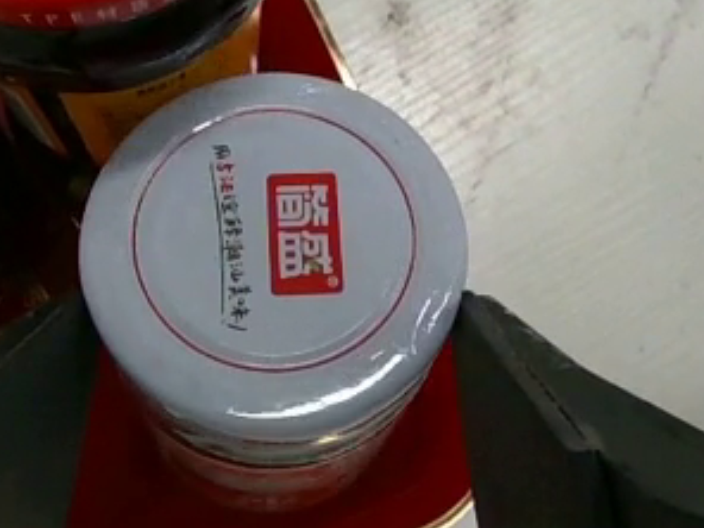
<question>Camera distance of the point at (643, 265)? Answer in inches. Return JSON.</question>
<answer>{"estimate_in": 10.2}</answer>
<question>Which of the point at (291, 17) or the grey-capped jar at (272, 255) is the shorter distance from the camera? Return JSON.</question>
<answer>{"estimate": "grey-capped jar at (272, 255)"}</answer>
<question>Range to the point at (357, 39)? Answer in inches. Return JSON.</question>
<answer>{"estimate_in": 10.2}</answer>
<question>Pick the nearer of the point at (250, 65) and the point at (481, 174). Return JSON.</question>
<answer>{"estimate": "point at (250, 65)"}</answer>
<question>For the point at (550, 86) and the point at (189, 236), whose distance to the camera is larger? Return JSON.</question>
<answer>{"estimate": "point at (550, 86)"}</answer>
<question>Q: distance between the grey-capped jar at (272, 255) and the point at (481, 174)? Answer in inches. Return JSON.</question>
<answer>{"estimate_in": 5.0}</answer>
